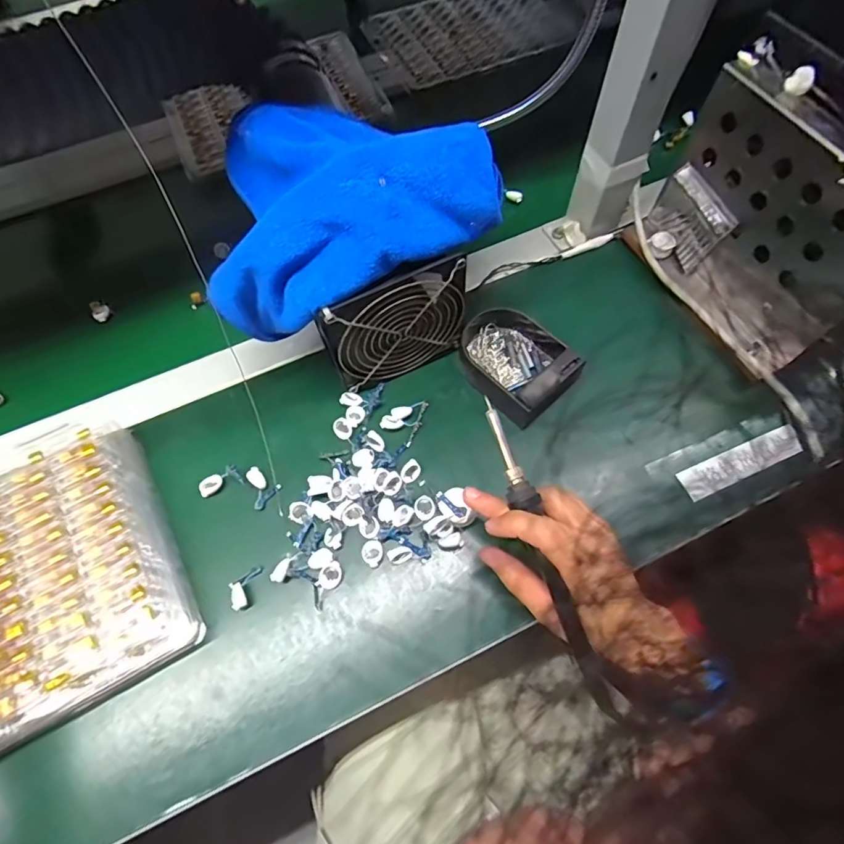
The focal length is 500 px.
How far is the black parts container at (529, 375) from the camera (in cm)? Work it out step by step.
Endpoints: (472, 318), (555, 401)
Actual size ≈ 10.5 cm
Size in pixels = √((555 − 472)² + (401 − 318)²) = 117 px
Depth = focal length × actual size ÷ size in pixels = 500 × 10.5 ÷ 117 = 44.9 cm
